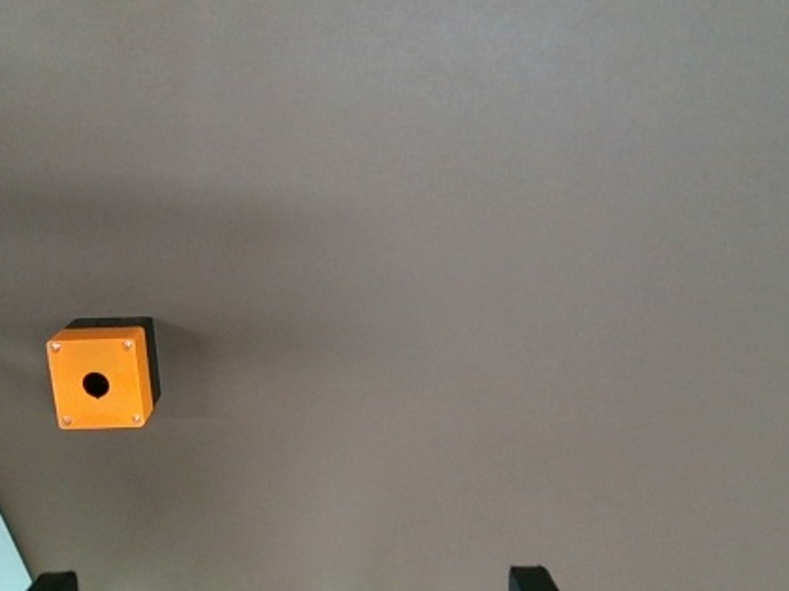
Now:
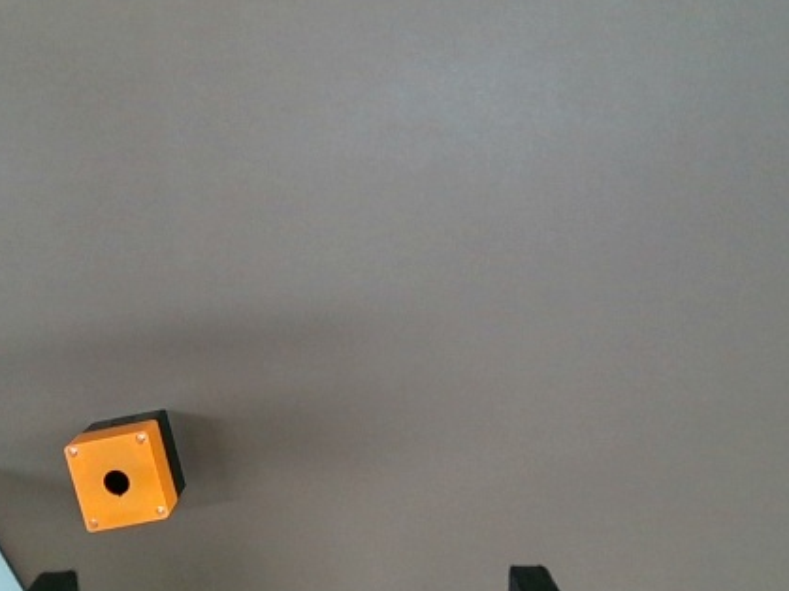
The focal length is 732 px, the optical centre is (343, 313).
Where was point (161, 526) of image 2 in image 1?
[134, 432]
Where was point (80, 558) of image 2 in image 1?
[48, 452]
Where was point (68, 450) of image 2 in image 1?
[50, 345]
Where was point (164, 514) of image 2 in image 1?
[140, 423]
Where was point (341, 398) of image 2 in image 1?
[331, 333]
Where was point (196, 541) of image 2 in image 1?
[163, 449]
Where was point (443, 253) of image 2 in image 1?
[459, 207]
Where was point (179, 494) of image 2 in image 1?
[155, 401]
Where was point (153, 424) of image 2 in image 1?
[139, 331]
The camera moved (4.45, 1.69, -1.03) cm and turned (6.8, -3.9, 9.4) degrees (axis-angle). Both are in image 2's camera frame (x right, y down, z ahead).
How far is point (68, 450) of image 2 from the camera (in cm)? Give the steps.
Match in image 1: (50, 345)
Lens distortion: small
Without the rotation = (50, 345) rotated by (-6.8, 3.9, -9.4) degrees = (118, 474)
Parallax in x = 118 - 68 = 50 px
Pixels from centre = 118 - 343 = -225 px
Depth = (focal length × move right - pixels from centre × move ahead) / parallax = (732 × 4.45 - (-225) × (-1.03)) / 50 = (3257.4 - 231.75) / 50 = 3025.65 / 50 = 60.5 cm
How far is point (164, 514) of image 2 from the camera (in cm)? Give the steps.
Match in image 1: (140, 423)
Lens distortion: small
Without the rotation = (140, 423) rotated by (-6.8, 3.9, -9.4) degrees = (216, 539)
Parallax in x = 216 - 164 = 52 px
Pixels from centre = 216 - 343 = -127 px
Depth = (focal length × move right - pixels from centre × move ahead) / parallax = (732 × 4.45 - (-127) × (-1.03)) / 52 = (3257.4 - 130.81) / 52 = 3126.59 / 52 = 60.1 cm
